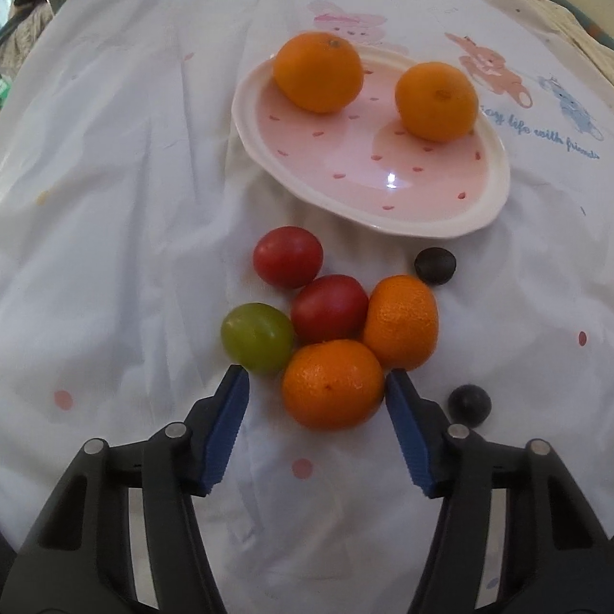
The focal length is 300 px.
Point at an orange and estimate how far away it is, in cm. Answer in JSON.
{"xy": [331, 381], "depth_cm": 11.0}
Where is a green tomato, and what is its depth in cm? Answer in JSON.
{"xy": [256, 333], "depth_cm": 11.9}
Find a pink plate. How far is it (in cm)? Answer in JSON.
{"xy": [352, 162], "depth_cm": 17.8}
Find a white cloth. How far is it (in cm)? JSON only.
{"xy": [123, 207], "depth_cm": 13.4}
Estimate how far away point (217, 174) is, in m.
0.151
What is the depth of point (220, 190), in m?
0.149
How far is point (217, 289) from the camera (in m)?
0.137
